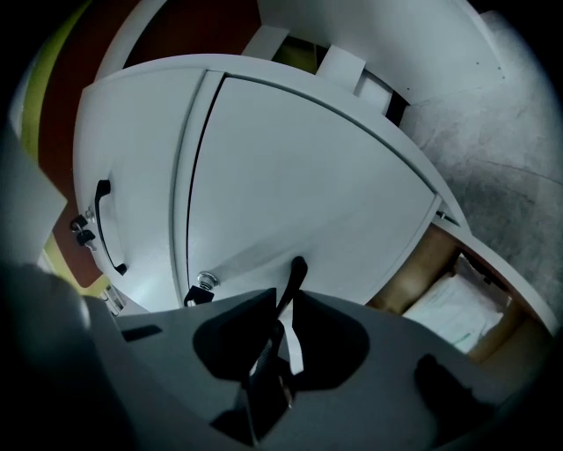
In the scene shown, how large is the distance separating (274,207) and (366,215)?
6.1 cm

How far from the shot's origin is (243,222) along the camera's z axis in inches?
3.24

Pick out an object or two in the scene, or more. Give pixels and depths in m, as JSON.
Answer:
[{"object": "small lock", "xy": [207, 281], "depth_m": 0.102}]

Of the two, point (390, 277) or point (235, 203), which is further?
point (390, 277)

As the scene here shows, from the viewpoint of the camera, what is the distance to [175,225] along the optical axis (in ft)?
0.271

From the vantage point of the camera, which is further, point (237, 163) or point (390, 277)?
point (390, 277)

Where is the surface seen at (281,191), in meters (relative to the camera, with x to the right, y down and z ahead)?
(-0.001, -0.020, 0.075)

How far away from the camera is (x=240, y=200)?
0.077m

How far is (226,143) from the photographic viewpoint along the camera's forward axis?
63 millimetres

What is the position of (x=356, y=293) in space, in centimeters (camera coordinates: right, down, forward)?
(7.0, 6.6, 11.2)

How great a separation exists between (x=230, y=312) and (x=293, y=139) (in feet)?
0.326

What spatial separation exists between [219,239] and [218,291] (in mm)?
59

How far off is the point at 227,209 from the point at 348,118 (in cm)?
9.0

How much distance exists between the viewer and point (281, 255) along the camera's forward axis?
0.092 meters

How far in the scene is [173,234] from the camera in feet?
0.280

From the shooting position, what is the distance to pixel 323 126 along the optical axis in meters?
0.060

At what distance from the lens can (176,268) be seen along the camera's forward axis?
0.326ft

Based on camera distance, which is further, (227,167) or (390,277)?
(390,277)
